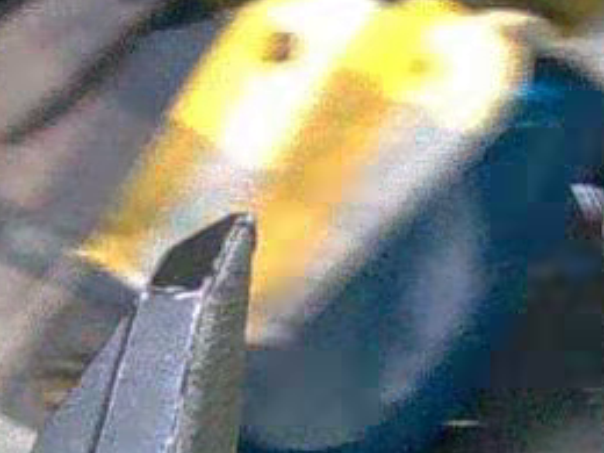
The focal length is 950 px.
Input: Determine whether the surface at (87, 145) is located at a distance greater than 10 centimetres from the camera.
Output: yes
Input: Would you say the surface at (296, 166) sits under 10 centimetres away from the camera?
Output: no
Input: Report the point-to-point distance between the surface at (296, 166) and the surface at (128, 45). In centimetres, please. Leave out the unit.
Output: 5.3
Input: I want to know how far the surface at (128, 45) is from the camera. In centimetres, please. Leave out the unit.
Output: 24.0
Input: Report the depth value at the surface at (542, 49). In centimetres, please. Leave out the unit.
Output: 26.3
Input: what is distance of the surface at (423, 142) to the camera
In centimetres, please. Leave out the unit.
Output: 23.9
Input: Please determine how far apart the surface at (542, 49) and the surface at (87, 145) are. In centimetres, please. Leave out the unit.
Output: 12.8
